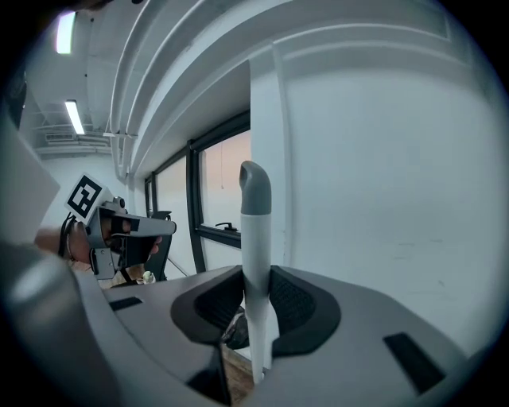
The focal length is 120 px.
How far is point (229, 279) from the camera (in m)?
0.083
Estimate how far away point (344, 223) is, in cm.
26.7
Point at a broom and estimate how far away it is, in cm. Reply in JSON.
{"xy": [257, 238], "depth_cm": 8.7}
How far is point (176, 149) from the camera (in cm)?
119.6
